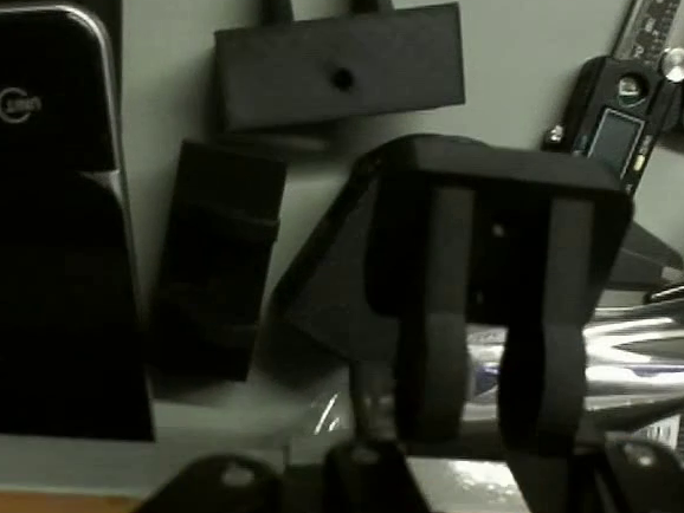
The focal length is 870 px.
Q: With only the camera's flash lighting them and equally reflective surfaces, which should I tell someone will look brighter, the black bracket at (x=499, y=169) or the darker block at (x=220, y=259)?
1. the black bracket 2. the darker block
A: 1.
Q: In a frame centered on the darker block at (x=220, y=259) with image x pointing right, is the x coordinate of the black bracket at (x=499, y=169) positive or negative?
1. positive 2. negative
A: 1.
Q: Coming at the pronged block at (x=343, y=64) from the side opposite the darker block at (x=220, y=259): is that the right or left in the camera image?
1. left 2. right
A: 2.
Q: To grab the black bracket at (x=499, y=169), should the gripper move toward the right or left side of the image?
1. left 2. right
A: 2.
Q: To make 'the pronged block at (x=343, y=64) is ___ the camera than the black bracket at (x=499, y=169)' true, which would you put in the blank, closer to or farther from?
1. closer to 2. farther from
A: 2.
